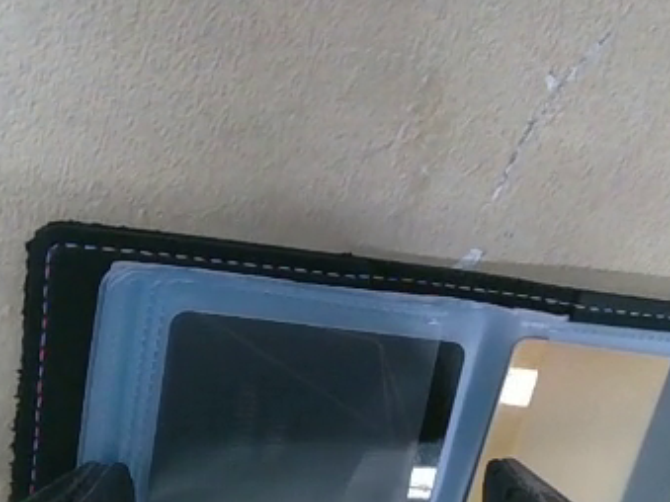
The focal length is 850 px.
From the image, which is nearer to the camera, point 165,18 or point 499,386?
point 165,18

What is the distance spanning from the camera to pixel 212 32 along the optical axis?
0.454 ft

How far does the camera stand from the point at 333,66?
14.5 centimetres

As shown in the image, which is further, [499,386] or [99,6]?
[499,386]

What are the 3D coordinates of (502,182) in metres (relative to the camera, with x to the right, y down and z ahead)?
(0.031, -0.012, 0.160)

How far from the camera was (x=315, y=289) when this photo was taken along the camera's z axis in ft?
0.479

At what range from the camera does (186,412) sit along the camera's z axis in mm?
145

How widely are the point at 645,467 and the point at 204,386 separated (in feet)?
0.316

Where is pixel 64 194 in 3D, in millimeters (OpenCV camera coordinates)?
(-44, -9, 139)

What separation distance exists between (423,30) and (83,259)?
0.224 feet

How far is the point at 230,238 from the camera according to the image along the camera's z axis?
14.9cm

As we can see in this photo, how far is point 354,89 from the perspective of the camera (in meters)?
0.147

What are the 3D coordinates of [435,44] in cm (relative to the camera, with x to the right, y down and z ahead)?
(1.7, -3.5, 14.9)

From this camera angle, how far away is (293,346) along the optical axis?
147mm

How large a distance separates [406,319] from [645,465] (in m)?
0.067

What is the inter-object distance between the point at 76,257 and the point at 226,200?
2.7 centimetres

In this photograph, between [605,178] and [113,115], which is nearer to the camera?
[113,115]

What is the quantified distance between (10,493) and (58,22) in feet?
0.263

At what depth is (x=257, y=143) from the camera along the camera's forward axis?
0.146 m

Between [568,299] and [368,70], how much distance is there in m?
0.058

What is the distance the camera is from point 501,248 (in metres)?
0.164
